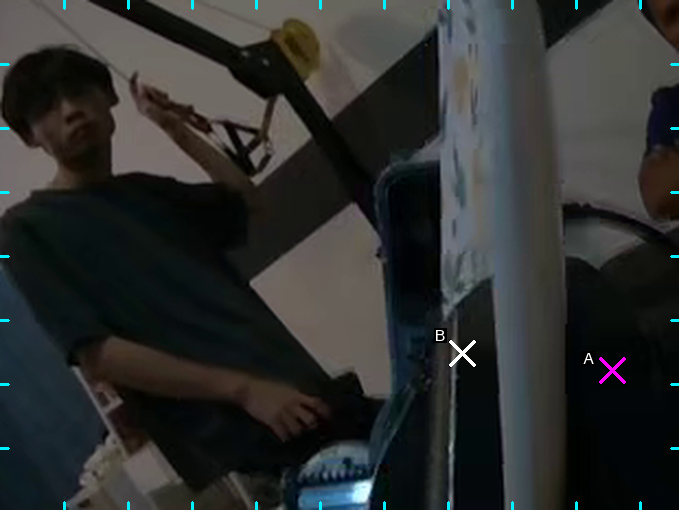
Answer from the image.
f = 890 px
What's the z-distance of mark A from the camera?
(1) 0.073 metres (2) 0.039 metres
1
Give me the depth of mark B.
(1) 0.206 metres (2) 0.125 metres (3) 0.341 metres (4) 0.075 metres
4
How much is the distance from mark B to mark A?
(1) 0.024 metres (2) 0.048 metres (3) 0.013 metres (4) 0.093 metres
3
